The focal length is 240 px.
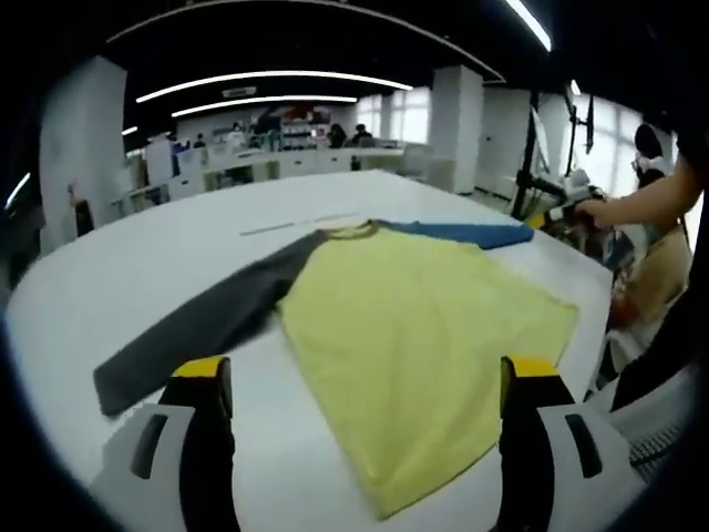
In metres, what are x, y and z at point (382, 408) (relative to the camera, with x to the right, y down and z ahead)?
(0.015, 0.118, 0.163)

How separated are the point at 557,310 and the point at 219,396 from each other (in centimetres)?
38.5

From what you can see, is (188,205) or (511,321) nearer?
(511,321)

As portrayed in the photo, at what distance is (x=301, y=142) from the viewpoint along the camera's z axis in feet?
15.113

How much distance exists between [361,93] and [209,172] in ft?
16.400

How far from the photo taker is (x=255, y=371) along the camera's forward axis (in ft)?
0.616

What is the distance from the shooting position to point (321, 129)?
15.509 feet

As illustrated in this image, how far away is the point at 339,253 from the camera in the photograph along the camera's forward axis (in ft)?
1.213

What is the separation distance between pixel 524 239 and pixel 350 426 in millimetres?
534

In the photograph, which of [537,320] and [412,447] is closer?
[412,447]

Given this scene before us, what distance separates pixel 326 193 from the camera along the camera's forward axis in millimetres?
729

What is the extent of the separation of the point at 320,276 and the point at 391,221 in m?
0.264

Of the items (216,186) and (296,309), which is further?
(216,186)

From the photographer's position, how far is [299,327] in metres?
0.237

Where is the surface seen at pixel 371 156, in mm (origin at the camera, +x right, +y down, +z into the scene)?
(98, -1356, 2831)

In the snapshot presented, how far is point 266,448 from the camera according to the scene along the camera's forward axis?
12.5cm

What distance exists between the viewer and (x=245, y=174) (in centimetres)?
219.8

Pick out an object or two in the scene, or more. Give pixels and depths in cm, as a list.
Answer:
- garment (410, 321): 25.1 cm
